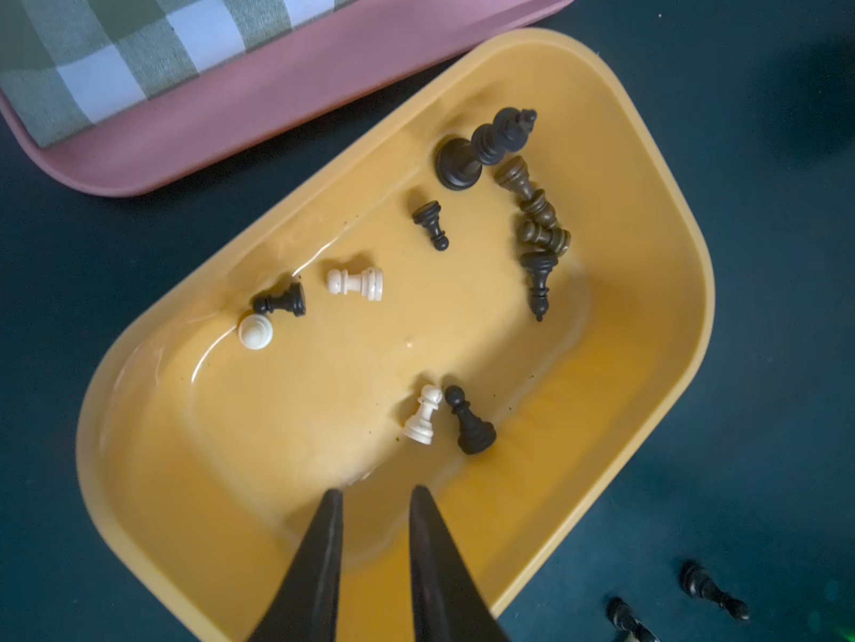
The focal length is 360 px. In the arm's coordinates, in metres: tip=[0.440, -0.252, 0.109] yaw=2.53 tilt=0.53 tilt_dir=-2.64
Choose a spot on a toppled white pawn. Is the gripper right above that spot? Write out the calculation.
Toppled white pawn: at (342, 282)
Going straight down, the gripper lands at: (331, 419)
Error right in the image ~ 0.006 m
Error up in the image ~ 0.065 m
Image right, in the arm's axes = (cos(yaw), sin(yaw)) = (cos(2.53), sin(2.53)) = (-0.819, 0.574)
Image up, in the arm's axes = (-sin(yaw), cos(yaw)) = (-0.574, -0.819)
Move = error right * image right + error up * image up = 0.006 * (-0.819, 0.574) + 0.065 * (-0.574, -0.819) = (-0.042, -0.050) m
New position = tip + move = (0.440, -0.252) + (-0.042, -0.050) = (0.398, -0.302) m
Length of the move = sqrt((-0.042)**2 + (-0.050)**2) = 0.065 m
Lined up (within 0.02 m)? 0.065 >= 0.02, so no
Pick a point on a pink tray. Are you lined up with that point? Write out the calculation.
Pink tray: at (378, 41)
Going straight down, the gripper lands at: (331, 419)
Error right in the image ~ 0.022 m
Error up in the image ~ 0.173 m
Image right, in the arm's axes = (cos(yaw), sin(yaw)) = (cos(2.53), sin(2.53)) = (-0.819, 0.574)
Image up, in the arm's axes = (-sin(yaw), cos(yaw)) = (-0.574, -0.819)
Move = error right * image right + error up * image up = 0.022 * (-0.819, 0.574) + 0.173 * (-0.574, -0.819) = (-0.117, -0.129) m
New position = tip + move = (0.440, -0.252) + (-0.117, -0.129) = (0.323, -0.381) m
Length of the move = sqrt((-0.117)**2 + (-0.129)**2) = 0.174 m
Lined up (within 0.02 m)? 0.174 >= 0.02, so no
